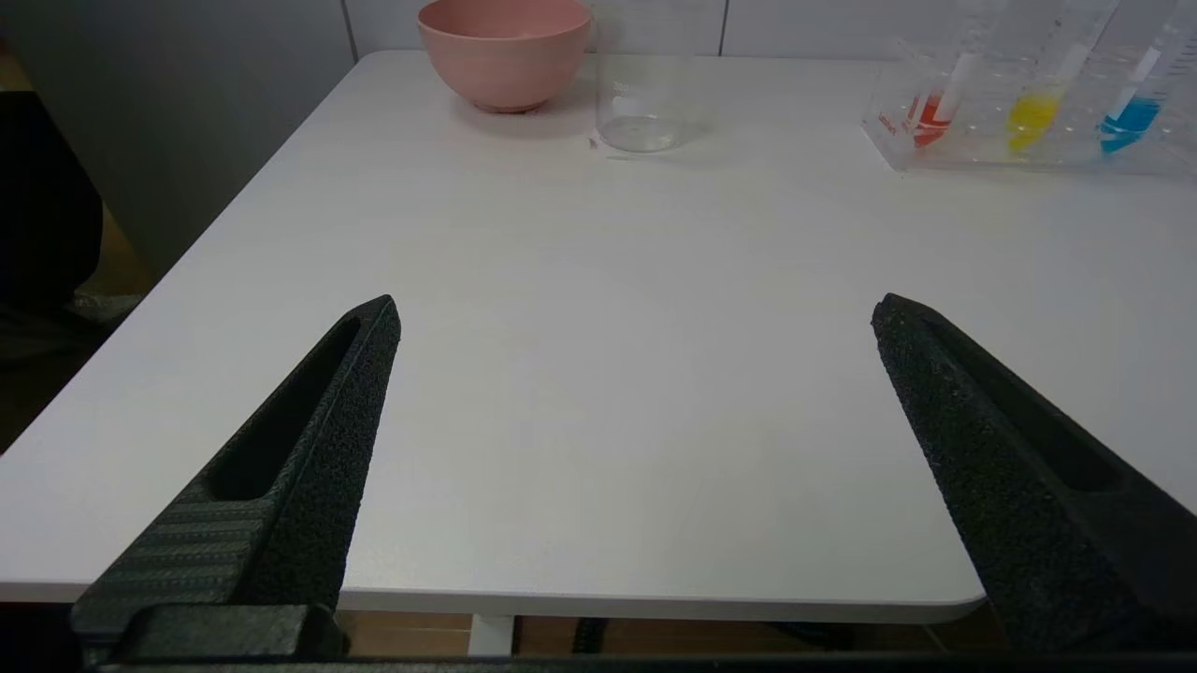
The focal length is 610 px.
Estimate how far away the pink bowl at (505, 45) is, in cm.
49.9
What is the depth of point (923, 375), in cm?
10.2
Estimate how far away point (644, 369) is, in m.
0.311
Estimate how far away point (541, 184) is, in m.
0.439
